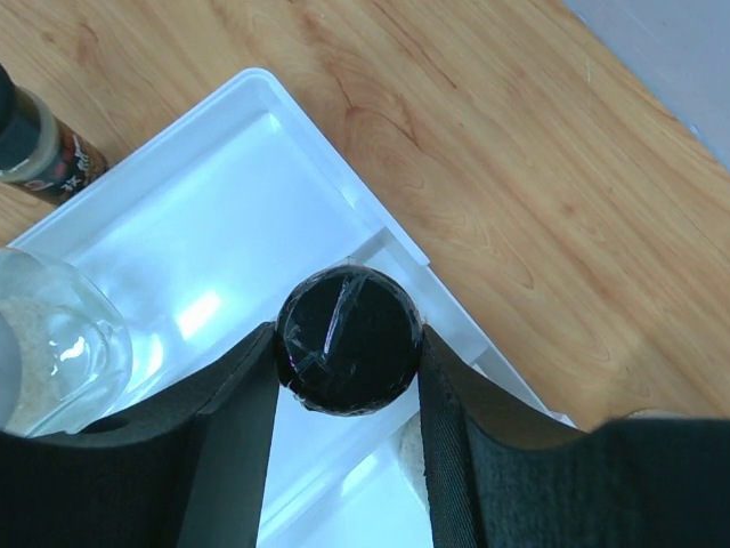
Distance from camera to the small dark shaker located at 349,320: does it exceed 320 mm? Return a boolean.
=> False
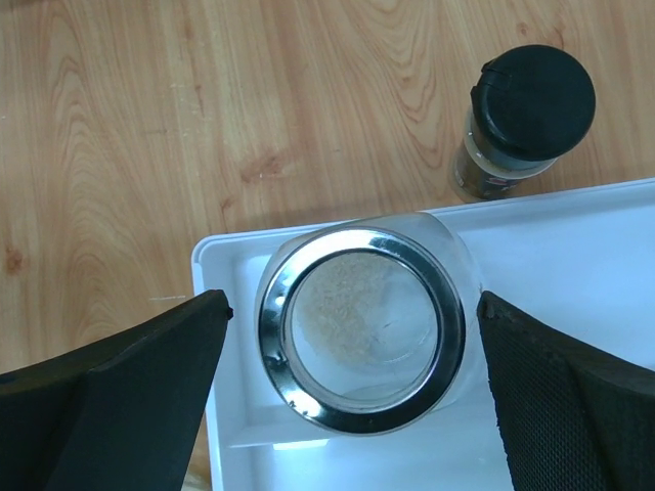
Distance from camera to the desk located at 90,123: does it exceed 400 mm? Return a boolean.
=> False
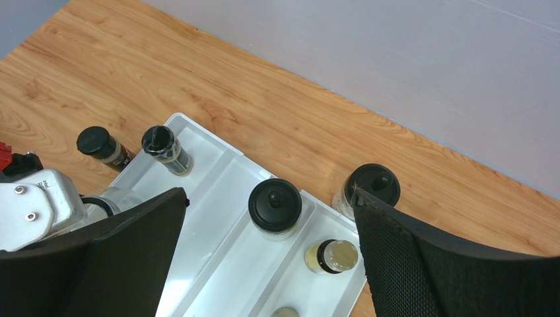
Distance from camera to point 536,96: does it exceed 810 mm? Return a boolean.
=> False
